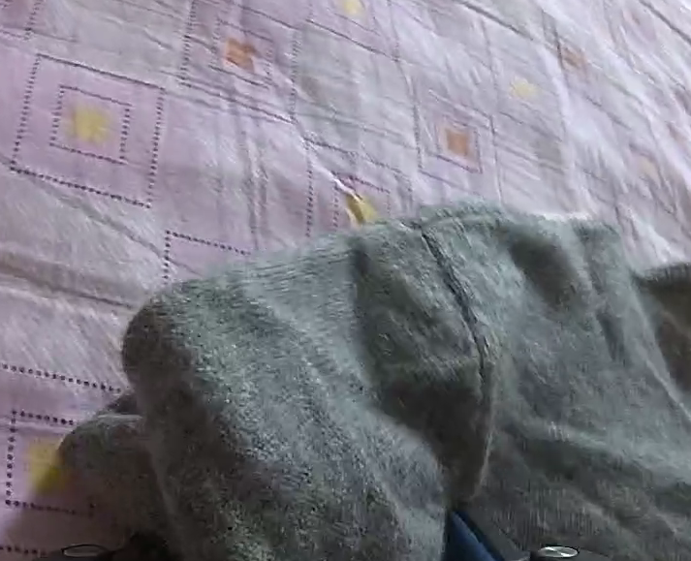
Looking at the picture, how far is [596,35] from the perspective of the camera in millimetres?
355

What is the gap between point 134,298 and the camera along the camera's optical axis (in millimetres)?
162

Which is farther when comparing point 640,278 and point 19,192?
point 640,278

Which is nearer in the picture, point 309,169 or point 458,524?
point 458,524

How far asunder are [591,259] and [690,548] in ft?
0.309

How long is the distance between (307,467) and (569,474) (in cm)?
7.1

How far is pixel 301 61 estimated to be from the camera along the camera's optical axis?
8.82 inches

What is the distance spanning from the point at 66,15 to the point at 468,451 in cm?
15.6

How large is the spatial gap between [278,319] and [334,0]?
0.159 meters

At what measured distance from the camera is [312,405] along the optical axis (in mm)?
121

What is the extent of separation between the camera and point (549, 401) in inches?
6.37

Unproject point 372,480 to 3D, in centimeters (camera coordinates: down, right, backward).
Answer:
(3.4, 0.5, -12.0)

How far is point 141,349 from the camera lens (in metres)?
0.114

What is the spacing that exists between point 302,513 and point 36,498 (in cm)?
6.0

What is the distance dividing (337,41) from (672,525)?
0.182 metres

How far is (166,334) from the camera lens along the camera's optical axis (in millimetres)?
113

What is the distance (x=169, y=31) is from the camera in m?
0.200

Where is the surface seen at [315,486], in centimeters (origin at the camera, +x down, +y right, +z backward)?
(3.3, -0.5, -11.3)

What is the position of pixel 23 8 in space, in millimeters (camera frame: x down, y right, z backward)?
(-78, -88, -176)

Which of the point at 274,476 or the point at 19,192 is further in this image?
the point at 19,192

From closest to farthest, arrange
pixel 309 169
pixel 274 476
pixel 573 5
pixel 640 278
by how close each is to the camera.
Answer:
pixel 274 476, pixel 309 169, pixel 640 278, pixel 573 5

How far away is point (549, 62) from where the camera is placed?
0.309 meters

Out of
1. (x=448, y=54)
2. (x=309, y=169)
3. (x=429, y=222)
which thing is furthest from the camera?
(x=448, y=54)
